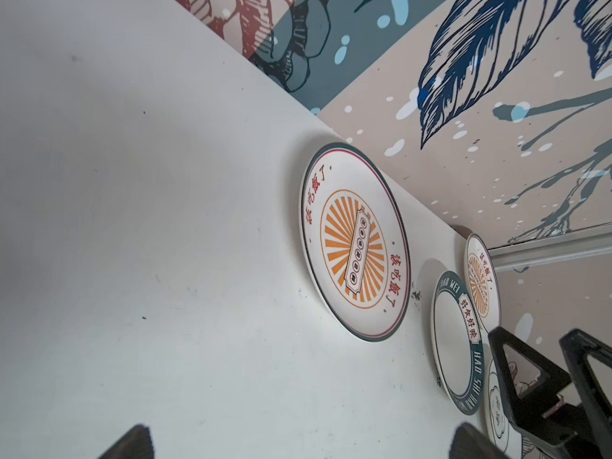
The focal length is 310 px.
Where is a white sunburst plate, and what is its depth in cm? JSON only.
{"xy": [355, 246], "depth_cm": 30.9}
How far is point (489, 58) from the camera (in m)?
0.28
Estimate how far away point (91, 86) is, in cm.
16.5
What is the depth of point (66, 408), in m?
0.13
